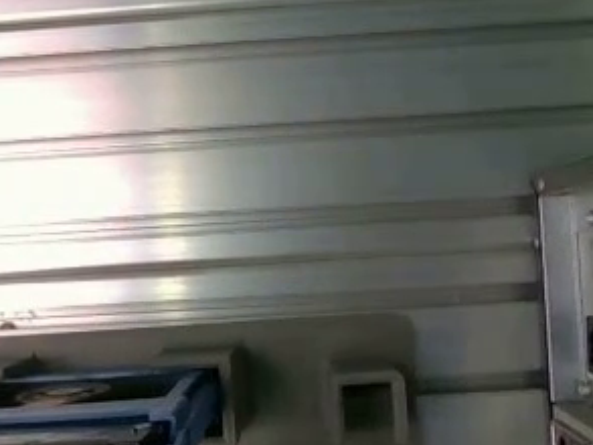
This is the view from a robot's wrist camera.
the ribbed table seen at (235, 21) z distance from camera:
37 centimetres
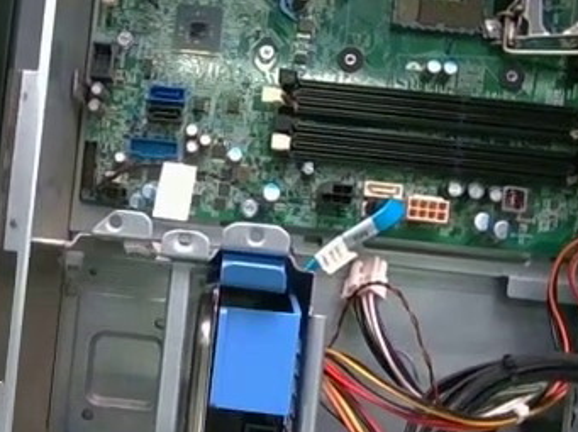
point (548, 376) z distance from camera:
27 centimetres
